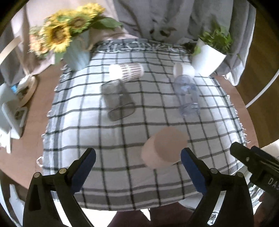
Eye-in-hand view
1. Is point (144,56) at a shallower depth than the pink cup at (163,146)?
no
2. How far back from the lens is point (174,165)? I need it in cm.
23.2
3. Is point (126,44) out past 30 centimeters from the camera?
yes
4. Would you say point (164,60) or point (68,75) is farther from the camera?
point (164,60)
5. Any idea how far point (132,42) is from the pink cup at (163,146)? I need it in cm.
47.4
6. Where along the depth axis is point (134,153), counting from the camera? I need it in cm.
24.1
